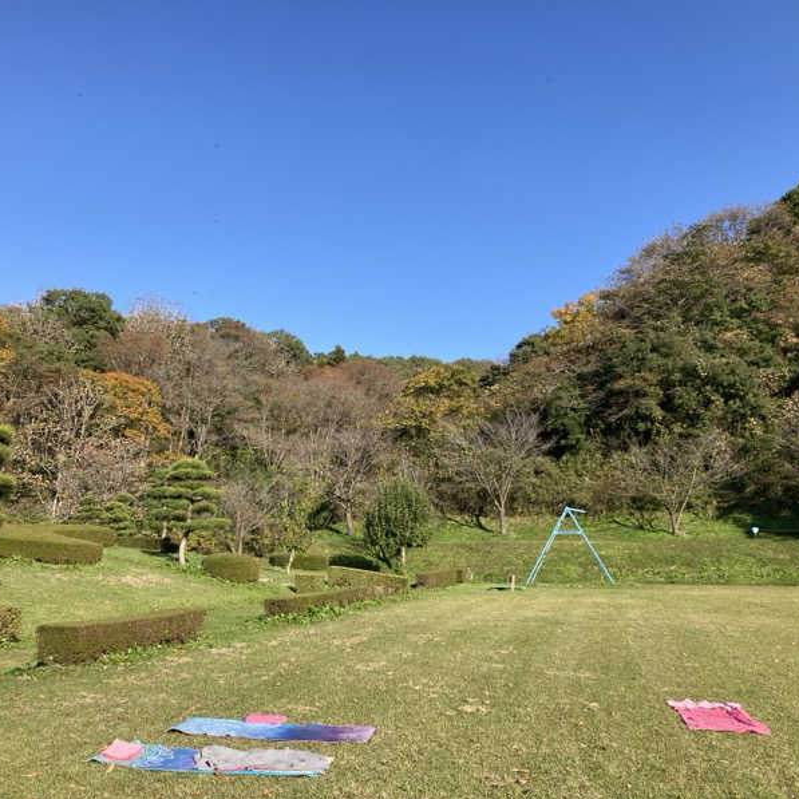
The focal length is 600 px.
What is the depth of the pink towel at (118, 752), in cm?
489.1
